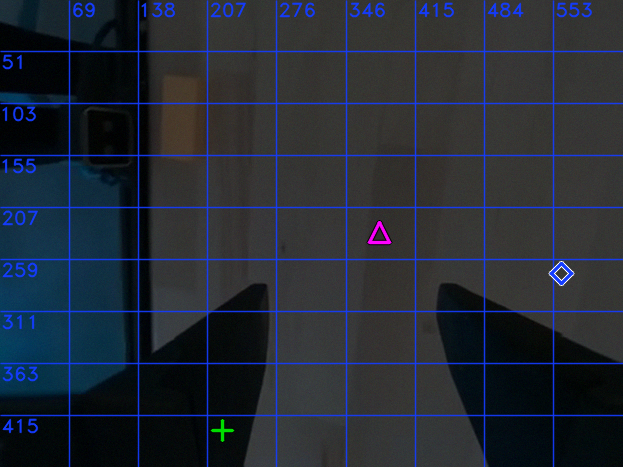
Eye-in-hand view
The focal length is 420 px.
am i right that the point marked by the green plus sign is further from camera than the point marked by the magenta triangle no
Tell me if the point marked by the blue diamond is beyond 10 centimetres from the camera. yes
